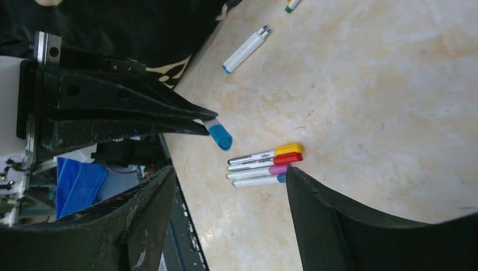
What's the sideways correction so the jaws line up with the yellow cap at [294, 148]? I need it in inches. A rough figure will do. right by 3 in
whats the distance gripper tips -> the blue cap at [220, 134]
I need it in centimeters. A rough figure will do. 5 cm
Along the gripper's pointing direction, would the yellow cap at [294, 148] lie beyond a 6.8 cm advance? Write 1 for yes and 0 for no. 1
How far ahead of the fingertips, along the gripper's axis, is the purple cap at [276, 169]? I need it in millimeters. 106 mm
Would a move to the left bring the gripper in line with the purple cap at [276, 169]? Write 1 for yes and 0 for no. 0
